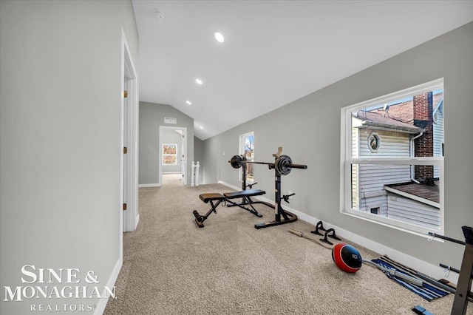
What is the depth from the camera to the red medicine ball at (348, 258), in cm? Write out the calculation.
Edges: (331, 258), (362, 258)
Physical size across the view ≈ 28.7 cm
Size in the image = 362 − 331 = 31 px
Focal length ≈ 180 px
Depth = focal length × physical size / size in the image = 180 × 28.7 / 31 = 166.6 cm
